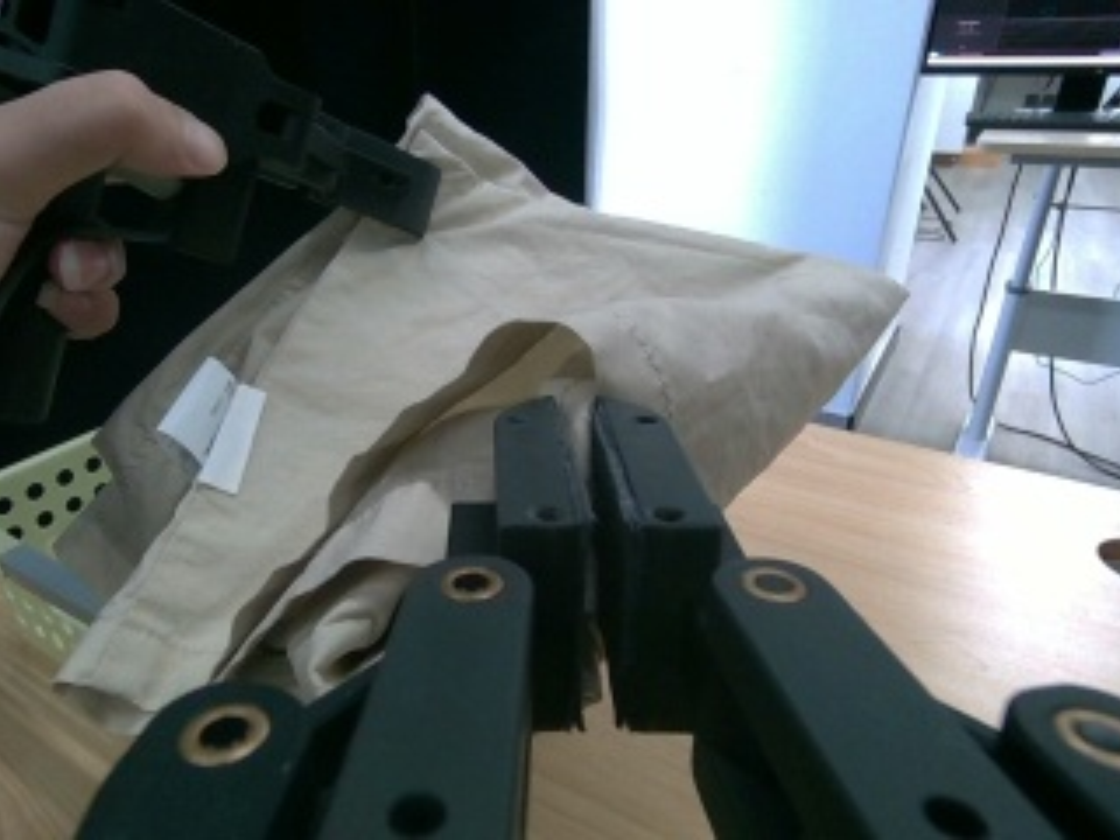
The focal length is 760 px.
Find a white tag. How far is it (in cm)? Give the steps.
Position in the image: (197, 411)
Edges: (182, 444), (221, 366)
Apparent size = sqrt((221 - 182)**2 + (444 - 366)**2) = 87 px
Real size ~ 2.6 cm
Depth = focal length * real size / apparent size = 760 * 2.6 / 87 = 22.7 cm
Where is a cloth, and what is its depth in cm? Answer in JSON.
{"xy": [393, 334], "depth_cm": 22.9}
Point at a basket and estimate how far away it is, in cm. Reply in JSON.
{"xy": [22, 502], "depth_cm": 35.6}
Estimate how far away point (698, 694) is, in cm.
7.7
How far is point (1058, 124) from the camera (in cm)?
148.2
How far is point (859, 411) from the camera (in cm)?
190.9
